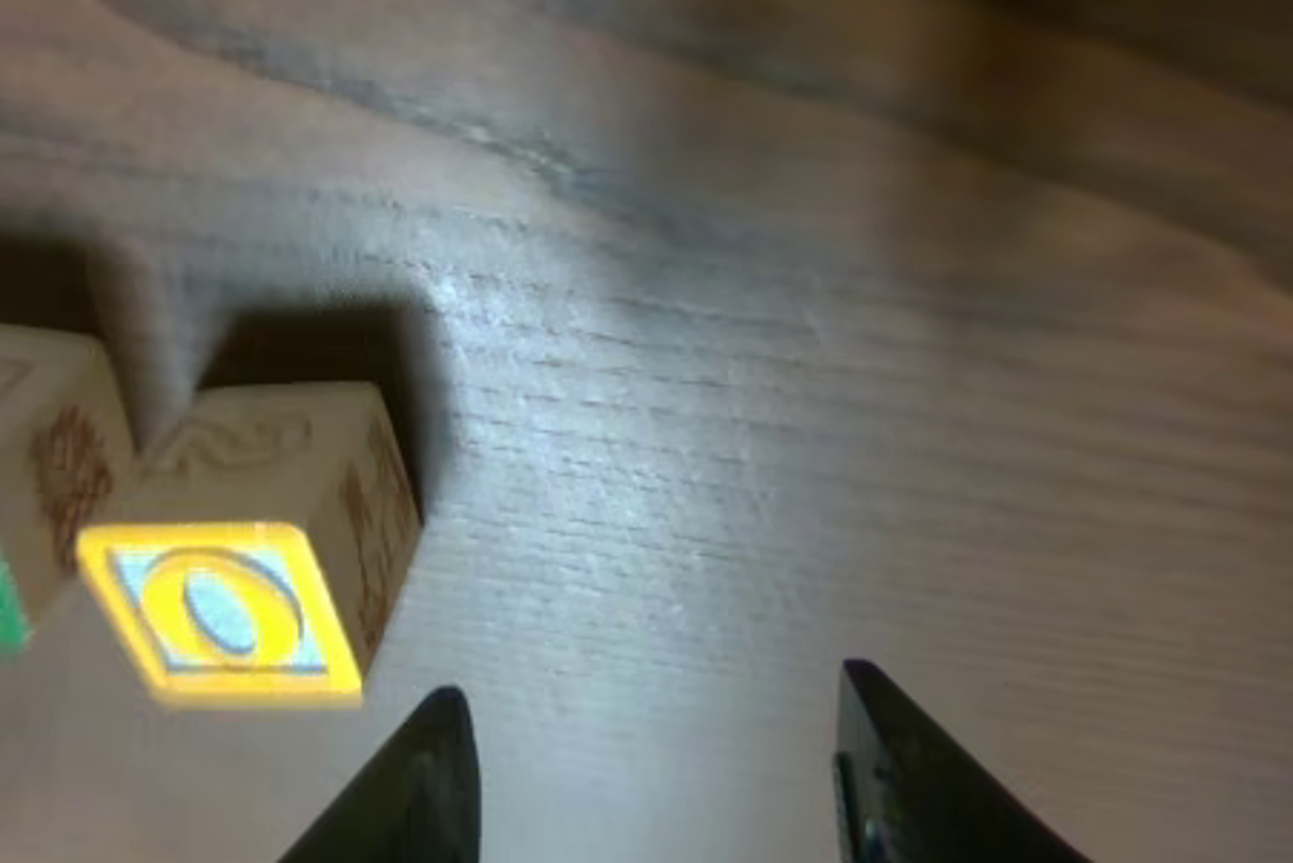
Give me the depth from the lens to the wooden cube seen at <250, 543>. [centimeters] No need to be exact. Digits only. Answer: 11
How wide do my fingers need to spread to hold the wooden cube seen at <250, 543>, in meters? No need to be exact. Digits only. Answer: 0.04
